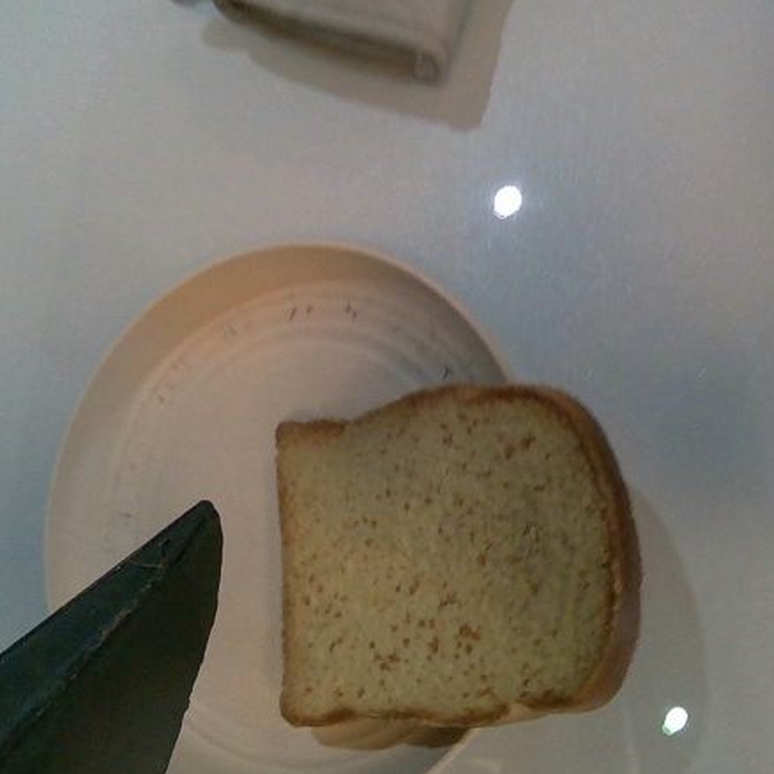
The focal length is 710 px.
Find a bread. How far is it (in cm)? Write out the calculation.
Position in the image: (462, 564)
Edges: (455, 386), (462, 725)
Apparent size = sqrt((462 - 455)^2 + (725 - 386)^2) = 339 px
True size ≈ 10.5 cm
Depth = focal length * true size / apparent size = 710 * 10.5 / 339 = 22.0 cm
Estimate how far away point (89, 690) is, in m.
0.07
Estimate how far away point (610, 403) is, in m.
0.27
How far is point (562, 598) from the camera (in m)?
0.20
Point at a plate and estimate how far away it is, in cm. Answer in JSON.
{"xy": [285, 331], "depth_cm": 30.7}
